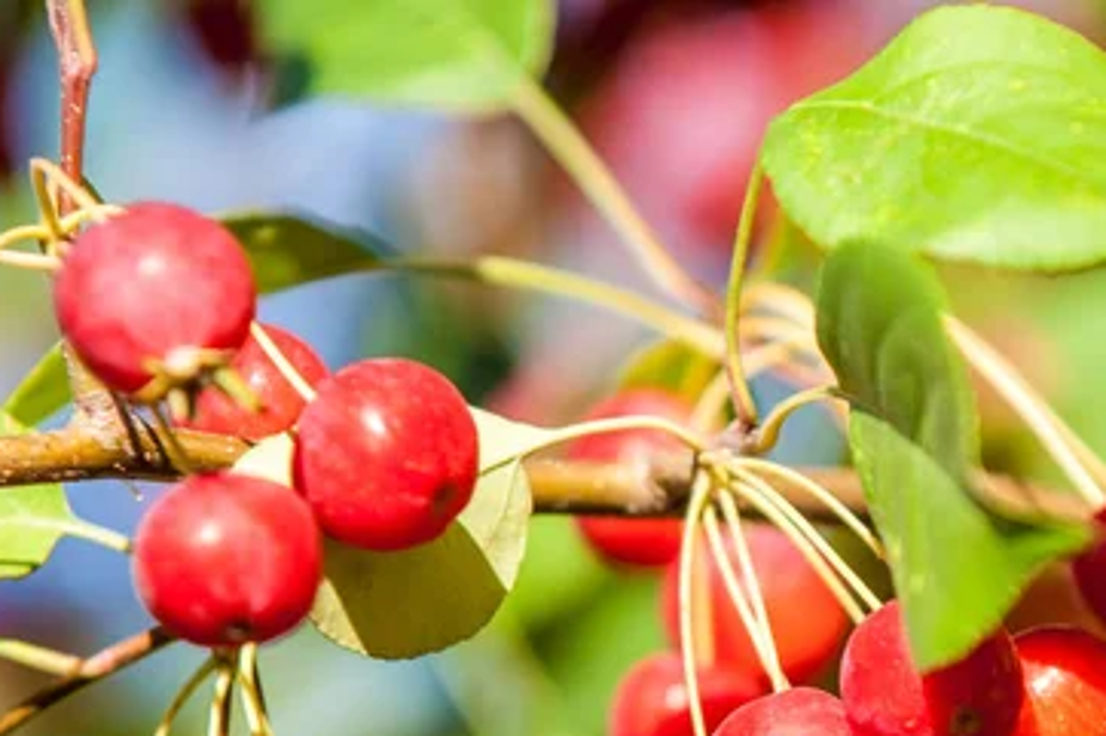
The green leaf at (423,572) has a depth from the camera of 22.9 cm.
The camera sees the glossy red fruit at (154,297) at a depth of 20.2 cm.
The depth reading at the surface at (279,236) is 29.3 cm.
